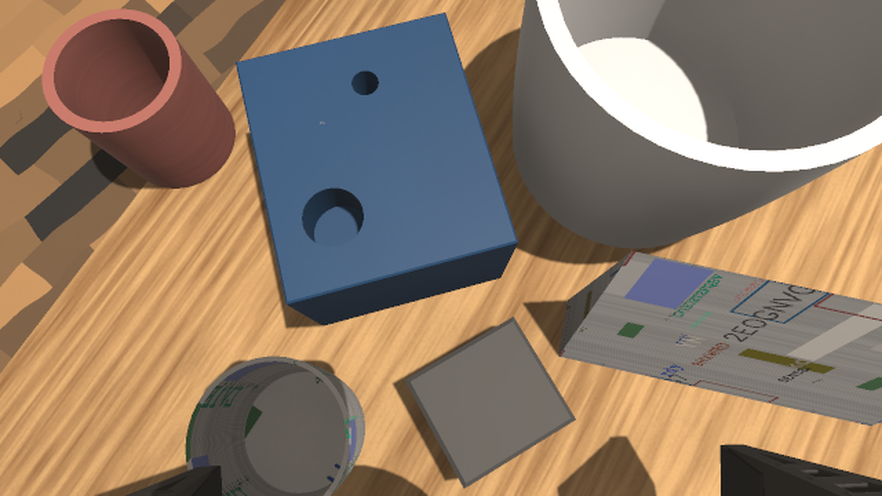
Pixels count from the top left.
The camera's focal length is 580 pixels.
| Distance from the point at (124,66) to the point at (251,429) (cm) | 11.0cm |
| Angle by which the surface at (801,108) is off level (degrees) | 86° |
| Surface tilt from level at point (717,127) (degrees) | 0° |
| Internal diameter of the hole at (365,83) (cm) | 0.7cm |
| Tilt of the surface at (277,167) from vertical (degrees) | 90° |
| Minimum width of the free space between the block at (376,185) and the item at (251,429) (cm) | 1.1cm |
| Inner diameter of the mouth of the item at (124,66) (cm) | 2.9cm |
